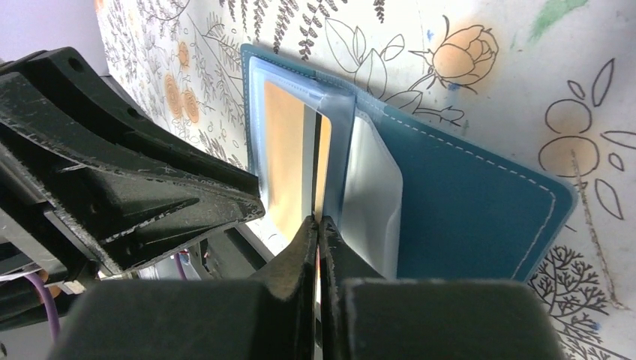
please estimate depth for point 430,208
11.3 cm.

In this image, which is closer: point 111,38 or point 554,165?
Point 554,165.

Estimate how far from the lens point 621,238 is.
7.8 cm.

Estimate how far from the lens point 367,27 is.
11.6 cm.

